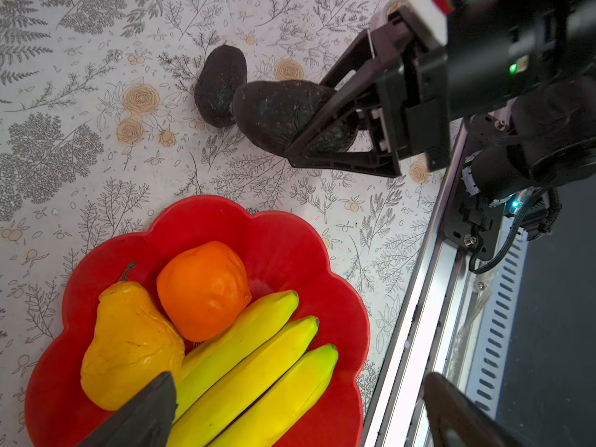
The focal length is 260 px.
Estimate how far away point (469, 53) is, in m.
0.13
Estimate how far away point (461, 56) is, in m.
0.13
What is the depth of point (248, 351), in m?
0.22
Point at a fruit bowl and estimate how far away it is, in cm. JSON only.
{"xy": [275, 241], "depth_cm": 24.8}
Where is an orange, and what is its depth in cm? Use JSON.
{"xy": [204, 294], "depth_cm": 19.9}
